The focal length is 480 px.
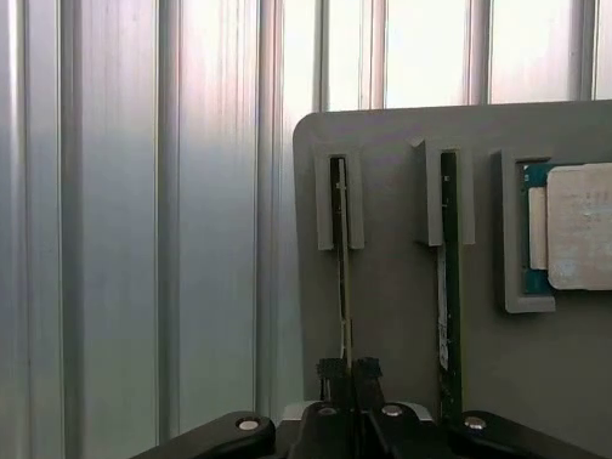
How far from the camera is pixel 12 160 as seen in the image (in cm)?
19.5

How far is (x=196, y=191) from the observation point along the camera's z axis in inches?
7.51

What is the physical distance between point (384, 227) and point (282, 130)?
55 millimetres

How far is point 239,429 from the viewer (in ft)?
0.325

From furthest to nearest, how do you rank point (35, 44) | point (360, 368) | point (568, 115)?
1. point (35, 44)
2. point (568, 115)
3. point (360, 368)

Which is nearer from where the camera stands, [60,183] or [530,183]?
[530,183]

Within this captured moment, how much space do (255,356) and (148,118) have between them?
103 millimetres

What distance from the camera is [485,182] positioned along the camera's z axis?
0.170 metres

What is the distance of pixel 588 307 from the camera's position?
17.0 cm

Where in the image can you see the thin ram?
(344, 265)

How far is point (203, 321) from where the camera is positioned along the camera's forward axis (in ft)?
0.632

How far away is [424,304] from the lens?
0.175 meters

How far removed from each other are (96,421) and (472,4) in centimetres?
22.4

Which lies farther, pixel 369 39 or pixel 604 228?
pixel 369 39

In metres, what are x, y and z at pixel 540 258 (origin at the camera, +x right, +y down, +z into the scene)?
(0.081, 0.010, 0.160)

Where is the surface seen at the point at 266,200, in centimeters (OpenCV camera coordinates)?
(-1.5, -1.1, 18.9)

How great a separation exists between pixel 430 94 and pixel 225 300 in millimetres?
113

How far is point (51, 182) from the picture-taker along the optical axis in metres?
0.195
